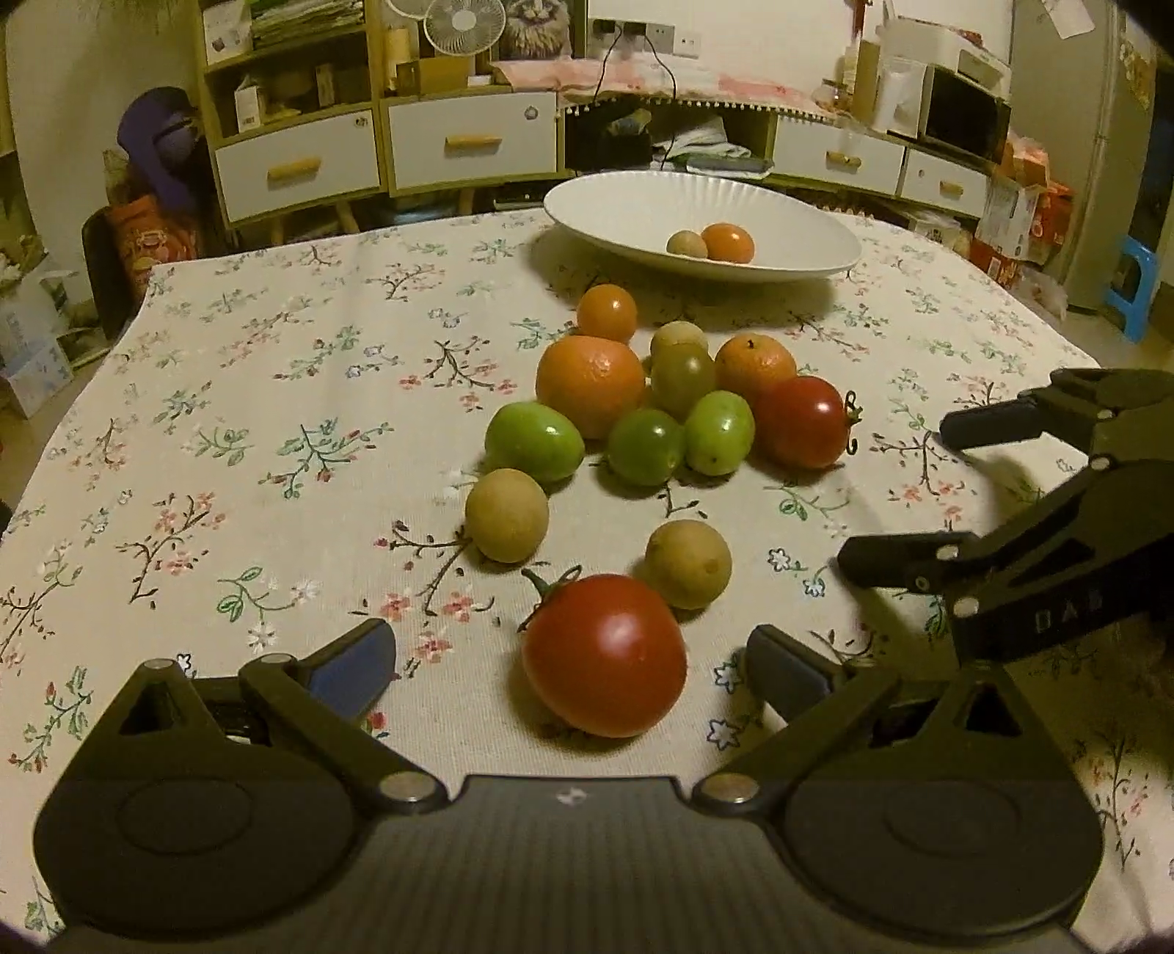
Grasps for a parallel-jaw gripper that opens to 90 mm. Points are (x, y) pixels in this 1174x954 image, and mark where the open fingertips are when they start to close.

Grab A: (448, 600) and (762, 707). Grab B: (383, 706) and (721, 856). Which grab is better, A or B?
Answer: A

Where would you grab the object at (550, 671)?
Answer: [[484, 655], [721, 680]]

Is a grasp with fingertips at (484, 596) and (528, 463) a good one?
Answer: No

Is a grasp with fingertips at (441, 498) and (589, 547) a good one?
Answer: Yes

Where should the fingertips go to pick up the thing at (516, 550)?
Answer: [[435, 536], [583, 519]]

